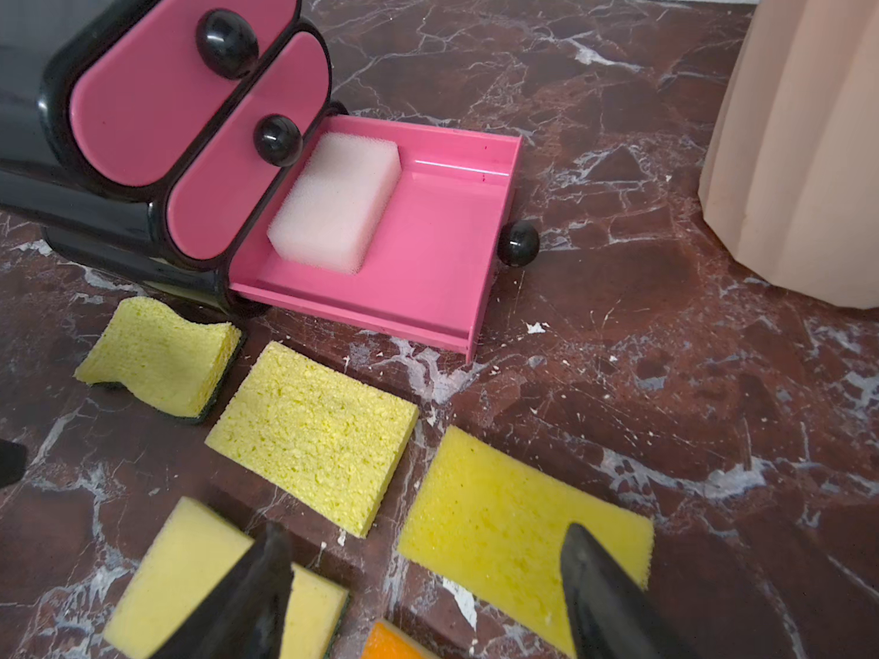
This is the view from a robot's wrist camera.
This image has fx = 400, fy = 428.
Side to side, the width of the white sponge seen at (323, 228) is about 7 centimetres.
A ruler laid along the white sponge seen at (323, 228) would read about 12 centimetres.
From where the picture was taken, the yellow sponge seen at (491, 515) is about 21 centimetres away.
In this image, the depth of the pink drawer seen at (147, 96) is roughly 19 centimetres.
